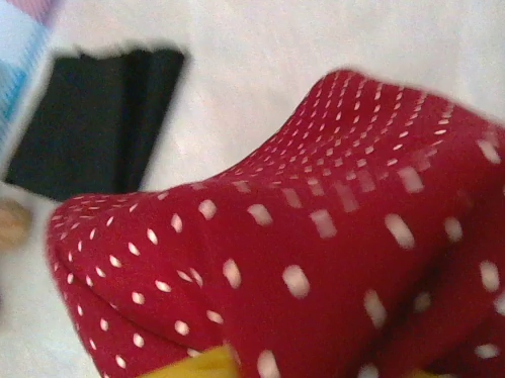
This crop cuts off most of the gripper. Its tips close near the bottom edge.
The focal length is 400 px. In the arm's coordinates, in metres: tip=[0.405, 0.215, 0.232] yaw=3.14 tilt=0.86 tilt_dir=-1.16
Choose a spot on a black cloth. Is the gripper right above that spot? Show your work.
Black cloth: pixel (93, 130)
Going straight down, the gripper lands at: (415, 346)
Error right in the image ≈ -0.315 m
Error up in the image ≈ 0.231 m
Image right, in the arm's axes = (cos(yaw), sin(yaw)) = (cos(3.14), sin(3.14)) = (-1.000, 0.002)
Image up, in the arm's axes = (-sin(yaw), cos(yaw)) = (-0.002, -1.000)
Move = error right × image right + error up × image up = -0.315 × (-1.000, 0.002) + 0.231 × (-0.002, -1.000) = (0.315, -0.232) m
Target = tip + move = (0.405, 0.215) + (0.315, -0.232) = (0.720, -0.017) m
Length of the move = √(0.315² + (-0.232)²) = 0.391 m
Lined up (within 0.02 m)? 0.391 ≥ 0.02, so no
